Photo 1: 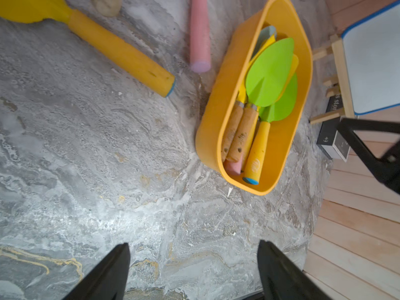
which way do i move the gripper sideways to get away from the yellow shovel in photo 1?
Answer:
right
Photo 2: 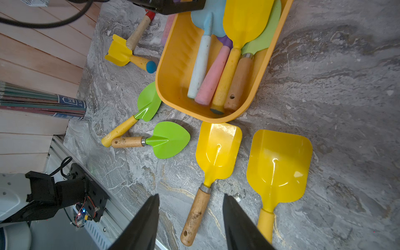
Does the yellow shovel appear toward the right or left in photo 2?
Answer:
right
